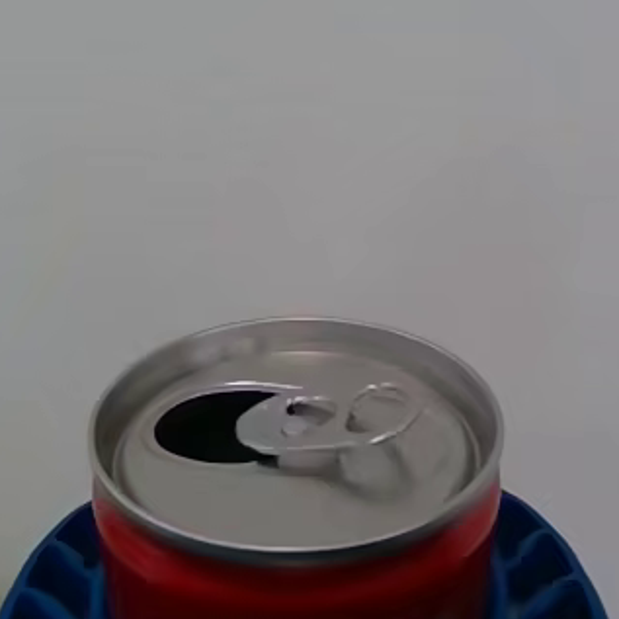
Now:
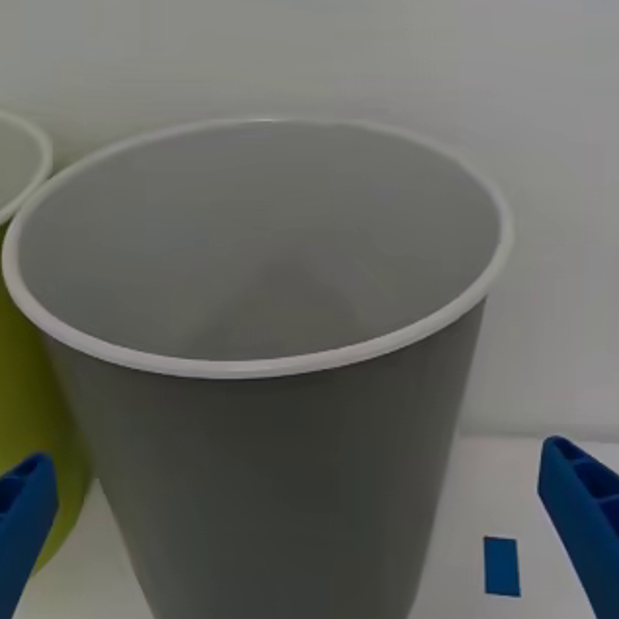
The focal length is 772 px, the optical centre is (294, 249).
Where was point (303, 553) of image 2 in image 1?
out of view
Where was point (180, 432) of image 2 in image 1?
out of view
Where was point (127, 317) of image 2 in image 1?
out of view
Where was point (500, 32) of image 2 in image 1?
out of view
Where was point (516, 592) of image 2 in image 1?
out of view
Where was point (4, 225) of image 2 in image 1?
out of view
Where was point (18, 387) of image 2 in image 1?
out of view
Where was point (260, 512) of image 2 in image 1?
out of view
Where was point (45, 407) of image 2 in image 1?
out of view
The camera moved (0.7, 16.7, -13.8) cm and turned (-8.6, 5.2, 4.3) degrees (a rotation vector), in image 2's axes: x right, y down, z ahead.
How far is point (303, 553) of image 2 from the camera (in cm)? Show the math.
In image 1: out of view, so can't triangulate
Depth by eye ≈ 30.9 cm
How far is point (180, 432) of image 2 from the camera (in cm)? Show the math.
In image 1: out of view, so can't triangulate
Depth by eye ≈ 26.0 cm
